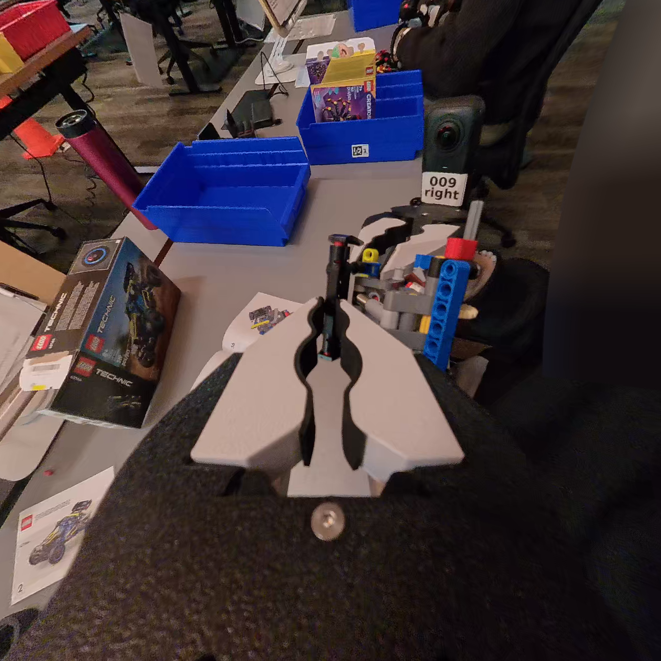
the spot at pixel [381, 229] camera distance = 0.215 m
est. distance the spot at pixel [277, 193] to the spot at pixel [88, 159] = 0.347 m
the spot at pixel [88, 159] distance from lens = 0.504 m
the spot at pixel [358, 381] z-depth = 0.085 m
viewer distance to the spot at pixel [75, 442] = 0.425 m
